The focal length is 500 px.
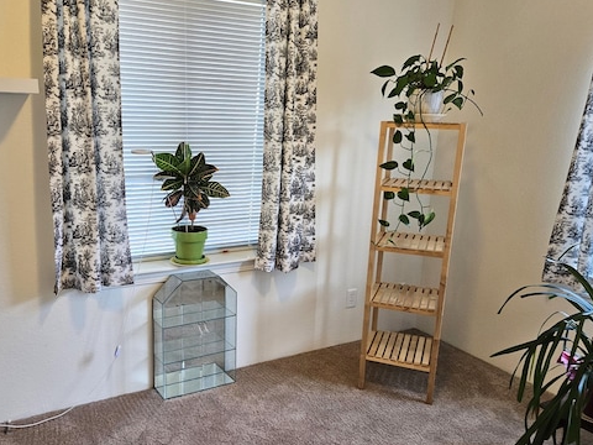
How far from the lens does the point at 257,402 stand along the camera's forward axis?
250cm

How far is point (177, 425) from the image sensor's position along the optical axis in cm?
225

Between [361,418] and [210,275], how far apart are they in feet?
3.42

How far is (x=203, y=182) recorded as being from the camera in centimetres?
241

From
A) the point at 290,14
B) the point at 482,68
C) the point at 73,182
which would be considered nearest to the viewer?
the point at 73,182

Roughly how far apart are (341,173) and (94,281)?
1565 mm

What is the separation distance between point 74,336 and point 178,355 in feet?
1.76

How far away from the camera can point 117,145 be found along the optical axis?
7.25 ft

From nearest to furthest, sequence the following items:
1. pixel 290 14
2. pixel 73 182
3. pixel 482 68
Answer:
pixel 73 182 → pixel 290 14 → pixel 482 68

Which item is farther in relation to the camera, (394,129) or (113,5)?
(394,129)

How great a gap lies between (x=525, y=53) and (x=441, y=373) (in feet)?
6.12

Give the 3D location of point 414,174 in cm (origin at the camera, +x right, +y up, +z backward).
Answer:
(77, 31, -337)

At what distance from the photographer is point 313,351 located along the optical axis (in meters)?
3.13

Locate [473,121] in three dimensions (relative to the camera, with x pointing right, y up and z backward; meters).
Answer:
(1.09, 0.62, -3.22)

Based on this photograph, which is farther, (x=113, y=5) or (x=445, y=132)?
(x=445, y=132)

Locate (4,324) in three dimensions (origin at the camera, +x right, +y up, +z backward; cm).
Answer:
(-129, -45, -211)

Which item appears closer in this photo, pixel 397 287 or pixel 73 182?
pixel 73 182

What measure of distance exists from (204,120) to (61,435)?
167 centimetres

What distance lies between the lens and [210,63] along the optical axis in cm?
259

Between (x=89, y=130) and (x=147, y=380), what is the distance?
4.28ft

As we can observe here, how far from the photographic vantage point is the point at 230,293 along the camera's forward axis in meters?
2.68

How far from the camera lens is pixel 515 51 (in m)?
2.96

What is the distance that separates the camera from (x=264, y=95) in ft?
8.67
